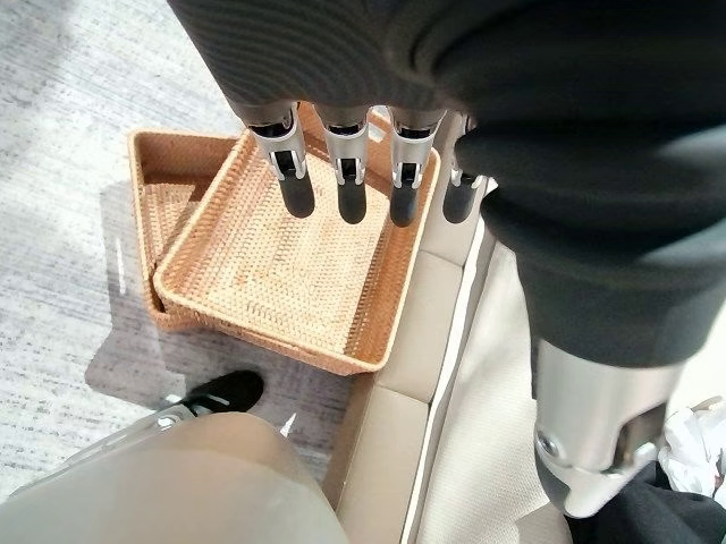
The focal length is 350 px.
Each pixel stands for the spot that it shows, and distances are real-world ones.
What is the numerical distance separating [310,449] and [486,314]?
0.394 meters

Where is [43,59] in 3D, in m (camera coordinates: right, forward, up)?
(-0.563, 0.594, 0.398)

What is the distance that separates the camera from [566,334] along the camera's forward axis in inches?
2.58

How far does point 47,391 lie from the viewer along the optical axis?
503 millimetres

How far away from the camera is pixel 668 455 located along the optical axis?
32.8 centimetres

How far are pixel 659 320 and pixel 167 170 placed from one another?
0.706 meters

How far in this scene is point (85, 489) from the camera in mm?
127

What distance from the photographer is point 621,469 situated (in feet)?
0.241

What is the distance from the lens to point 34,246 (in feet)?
1.747

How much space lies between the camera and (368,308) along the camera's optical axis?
580mm

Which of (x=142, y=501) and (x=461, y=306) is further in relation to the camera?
(x=461, y=306)

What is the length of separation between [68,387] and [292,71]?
2.089 feet

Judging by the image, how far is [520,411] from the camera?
384mm

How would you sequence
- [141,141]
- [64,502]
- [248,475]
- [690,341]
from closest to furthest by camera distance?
[690,341], [64,502], [248,475], [141,141]

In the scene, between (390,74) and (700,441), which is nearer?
(390,74)

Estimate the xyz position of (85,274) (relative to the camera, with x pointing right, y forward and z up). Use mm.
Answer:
(-448, 552, 27)

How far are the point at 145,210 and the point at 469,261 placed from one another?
522 mm

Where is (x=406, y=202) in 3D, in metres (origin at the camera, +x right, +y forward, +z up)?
(0.017, 0.179, 0.046)

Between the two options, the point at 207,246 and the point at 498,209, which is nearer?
the point at 498,209

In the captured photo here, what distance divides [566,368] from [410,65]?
63mm

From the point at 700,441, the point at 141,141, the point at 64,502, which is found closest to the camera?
the point at 64,502

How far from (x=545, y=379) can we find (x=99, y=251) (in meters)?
0.687

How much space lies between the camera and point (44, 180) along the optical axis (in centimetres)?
55.6
